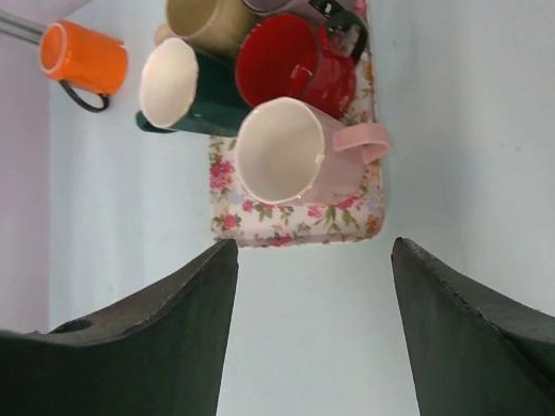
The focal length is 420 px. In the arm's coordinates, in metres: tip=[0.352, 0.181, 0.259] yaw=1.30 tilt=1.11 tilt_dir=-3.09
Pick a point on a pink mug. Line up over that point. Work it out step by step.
Pink mug: at (297, 156)
Going straight down, the gripper lands at: (470, 251)
Error right in the image ≈ -0.127 m
Error up in the image ≈ 0.084 m
Image right, in the arm's axes = (cos(yaw), sin(yaw)) = (cos(1.30), sin(1.30)) = (0.267, 0.964)
Image up, in the arm's axes = (-sin(yaw), cos(yaw)) = (-0.964, 0.267)
Move = error right · image right + error up · image up = -0.127 · (0.267, 0.964) + 0.084 · (-0.964, 0.267) = (-0.115, -0.100) m
Target = tip + move = (0.352, 0.181) + (-0.115, -0.100) = (0.237, 0.081) m
Distance to move = √((-0.115)² + (-0.100)²) = 0.152 m
Lined up to begin with (within 0.02 m)? 0.152 ≥ 0.02, so no
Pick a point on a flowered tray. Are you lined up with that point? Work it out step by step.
Flowered tray: at (256, 224)
Going straight down, the gripper lands at: (470, 251)
Error right in the image ≈ -0.227 m
Error up in the image ≈ 0.032 m
Image right, in the arm's axes = (cos(yaw), sin(yaw)) = (cos(1.30), sin(1.30)) = (0.267, 0.964)
Image up, in the arm's axes = (-sin(yaw), cos(yaw)) = (-0.964, 0.267)
Move = error right · image right + error up · image up = -0.227 · (0.267, 0.964) + 0.032 · (-0.964, 0.267) = (-0.091, -0.210) m
Target = tip + move = (0.352, 0.181) + (-0.091, -0.210) = (0.261, -0.029) m
Distance to move = √((-0.091)² + (-0.210)²) = 0.229 m
Lined up (within 0.02 m)? 0.229 ≥ 0.02, so no
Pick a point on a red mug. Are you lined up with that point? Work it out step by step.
Red mug: at (289, 59)
Going straight down, the gripper lands at: (470, 251)
Error right in the image ≈ -0.155 m
Error up in the image ≈ 0.193 m
Image right, in the arm's axes = (cos(yaw), sin(yaw)) = (cos(1.30), sin(1.30)) = (0.267, 0.964)
Image up, in the arm's axes = (-sin(yaw), cos(yaw)) = (-0.964, 0.267)
Move = error right · image right + error up · image up = -0.155 · (0.267, 0.964) + 0.193 · (-0.964, 0.267) = (-0.227, -0.098) m
Target = tip + move = (0.352, 0.181) + (-0.227, -0.098) = (0.125, 0.083) m
Distance to move = √((-0.227)² + (-0.098)²) = 0.247 m
Lined up (within 0.02 m)? 0.247 ≥ 0.02, so no
